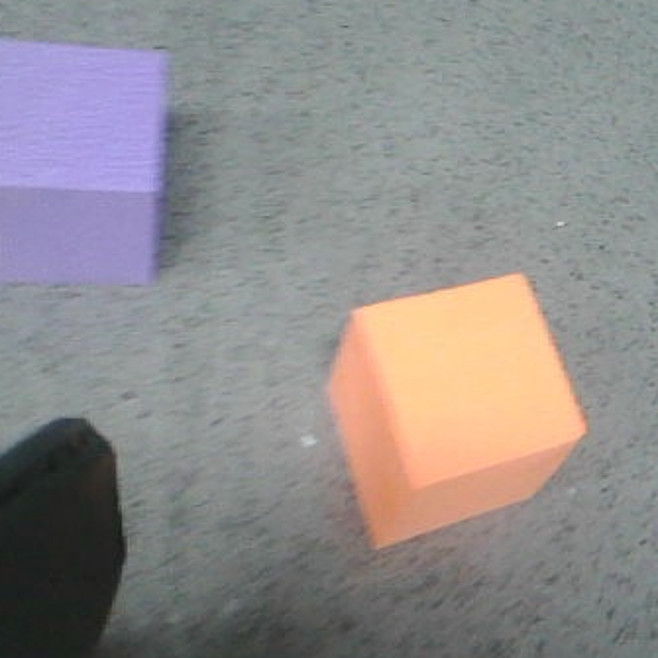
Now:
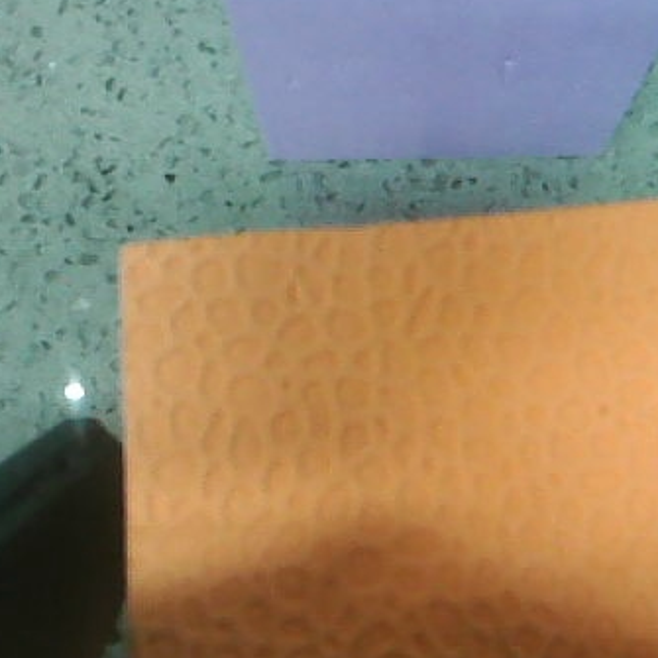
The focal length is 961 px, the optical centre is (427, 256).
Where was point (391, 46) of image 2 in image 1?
[31, 223]
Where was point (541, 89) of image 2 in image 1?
[107, 246]
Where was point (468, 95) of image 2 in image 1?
[73, 248]
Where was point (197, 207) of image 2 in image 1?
out of view
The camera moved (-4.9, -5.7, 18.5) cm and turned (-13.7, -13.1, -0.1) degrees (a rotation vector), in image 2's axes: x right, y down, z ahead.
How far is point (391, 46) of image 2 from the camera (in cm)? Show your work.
Same point in image 1: (31, 223)
Lens distortion: small
Corrected for the turn = (31, 223) rotated by (13.7, 13.1, 0.1) degrees = (261, -5)
Disparity in x = 261 - 391 = -130 px
Pixels from centre = 261 - 427 = -166 px
Depth = (focal length × move right - pixels from centre × move ahead) / disparity = (961 × (-4.9) - (-166) × 18.5) / (-130) = (-4708.9 - (-3071)) / (-130) = -1637.9 / (-130) = 12.6 cm
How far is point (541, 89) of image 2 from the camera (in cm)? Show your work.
Same point in image 1: (107, 246)
Lens distortion: small
Corrected for the turn = (107, 246) rotated by (13.7, 13.1, 0.1) degrees = (333, 16)
Disparity in x = 333 - 541 = -208 px
Pixels from centre = 333 - 427 = -94 px
Depth = (focal length × move right - pixels from centre × move ahead) / disparity = (961 × (-4.9) - (-94) × 18.5) / (-208) = (-4708.9 - (-1739)) / (-208) = -2969.9 / (-208) = 14.3 cm
